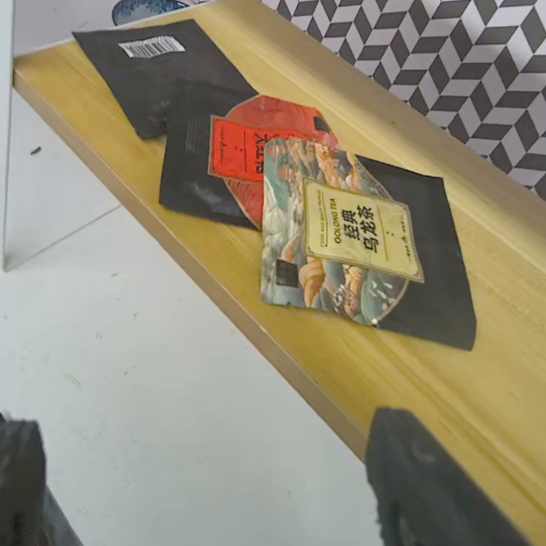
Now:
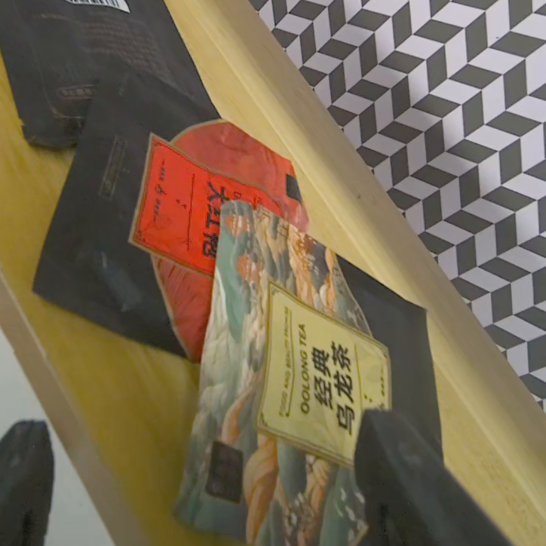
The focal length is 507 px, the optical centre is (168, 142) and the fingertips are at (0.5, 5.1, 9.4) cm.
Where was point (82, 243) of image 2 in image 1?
[181, 179]
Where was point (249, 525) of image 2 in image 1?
[306, 297]
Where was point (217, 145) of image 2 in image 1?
[258, 111]
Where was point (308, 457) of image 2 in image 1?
[345, 266]
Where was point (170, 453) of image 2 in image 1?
[253, 273]
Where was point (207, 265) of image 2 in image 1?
[259, 177]
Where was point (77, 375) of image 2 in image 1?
[192, 242]
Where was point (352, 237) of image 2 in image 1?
[381, 146]
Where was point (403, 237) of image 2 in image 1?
[436, 141]
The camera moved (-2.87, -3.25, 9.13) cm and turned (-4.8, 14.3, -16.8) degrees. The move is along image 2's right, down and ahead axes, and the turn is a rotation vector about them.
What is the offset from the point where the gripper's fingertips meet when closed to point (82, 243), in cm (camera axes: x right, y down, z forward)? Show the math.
Match in image 1: (181, 179)
Lens distortion: small
With the camera's turn undone = (181, 179) rotated by (4.8, -14.3, 16.8) degrees = (49, 121)
Disparity in y = 121 - 243 = -122 px
Pixels from centre = 121 - 142 = -21 px
Depth = (focal length · move down - pixels from centre · move ahead) / disparity = (507 · (-3.25) - (-21) · 9.13) / (-122) = (-1647.75 - (-191.73)) / (-122) = -1456.02 / (-122) = 11.9 cm
Right of the camera ≈ -2.0 cm
Down from the camera ≈ 2.2 cm
From the fingertips = (right, down, depth) - fingertips = (-2.0, 2.2, 11.9) - (0.5, 5.1, 9.4) = (-2.5, -2.9, 2.5) cm
Between the fingers? no
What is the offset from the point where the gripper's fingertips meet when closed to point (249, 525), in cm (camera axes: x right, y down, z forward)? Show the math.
Match in image 1: (306, 297)
Lens distortion: small
With the camera's turn undone = (306, 297) rotated by (4.8, -14.3, 16.8) degrees = (135, 262)
Disparity in y = 262 - 525 = -263 px
Pixels from centre = 262 - 142 = 120 px
Depth = (focal length · move down - pixels from centre · move ahead) / disparity = (507 · (-3.25) - 120 · 9.13) / (-263) = (-1647.75 - 1095.6) / (-263) = -2743.35 / (-263) = 10.4 cm
Right of the camera ≈ 1.6 cm
Down from the camera ≈ 7.3 cm
From the fingertips = (right, down, depth) - fingertips = (1.6, 7.3, 10.4) - (0.5, 5.1, 9.4) = (1.1, 2.2, 1.0) cm
Between the fingers? no
